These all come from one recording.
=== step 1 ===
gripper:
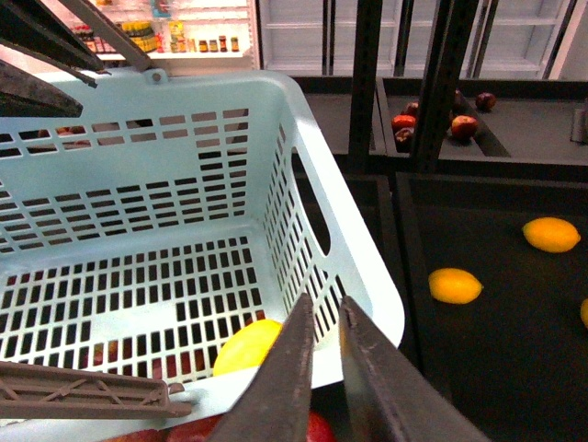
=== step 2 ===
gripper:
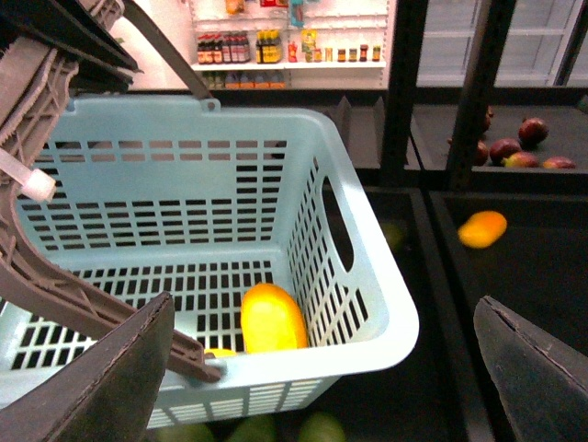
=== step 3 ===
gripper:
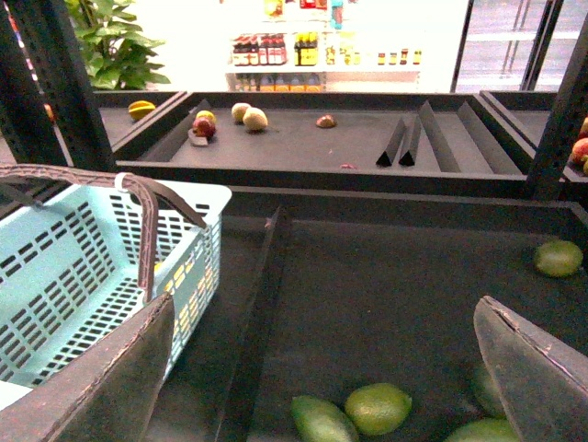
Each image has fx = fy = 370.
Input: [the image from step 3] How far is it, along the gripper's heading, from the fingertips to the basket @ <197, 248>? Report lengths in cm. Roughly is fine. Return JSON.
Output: {"result_cm": 35}
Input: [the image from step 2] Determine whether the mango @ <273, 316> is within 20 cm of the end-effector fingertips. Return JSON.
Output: {"result": false}
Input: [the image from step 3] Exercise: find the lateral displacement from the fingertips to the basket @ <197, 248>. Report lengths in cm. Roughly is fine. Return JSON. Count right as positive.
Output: {"right_cm": -14}
